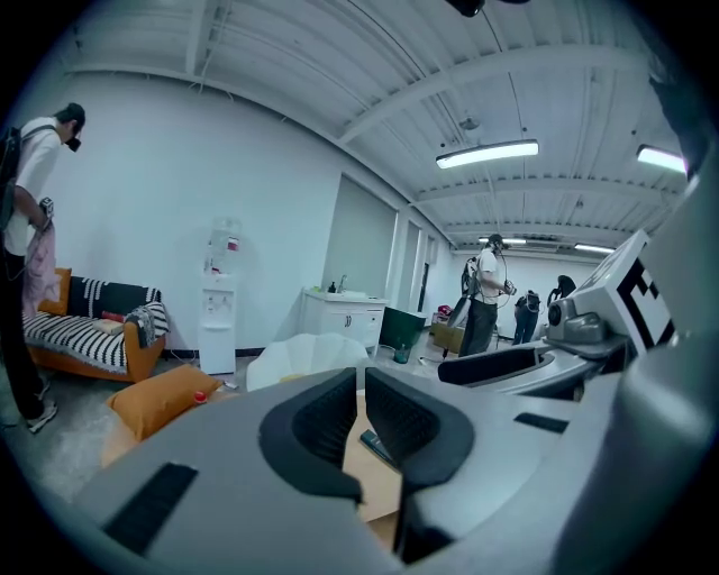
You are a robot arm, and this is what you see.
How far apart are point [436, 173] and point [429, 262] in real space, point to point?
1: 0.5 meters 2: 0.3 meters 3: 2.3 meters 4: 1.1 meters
3: 2.3 meters
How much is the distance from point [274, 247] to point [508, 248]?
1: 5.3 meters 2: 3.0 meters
1: 5.3 meters
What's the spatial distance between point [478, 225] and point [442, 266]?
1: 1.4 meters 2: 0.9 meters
1: 1.4 meters
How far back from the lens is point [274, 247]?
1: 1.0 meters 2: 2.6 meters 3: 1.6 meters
3: 1.6 meters
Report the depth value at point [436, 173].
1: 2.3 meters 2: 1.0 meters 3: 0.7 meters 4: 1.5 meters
1: 2.3 meters
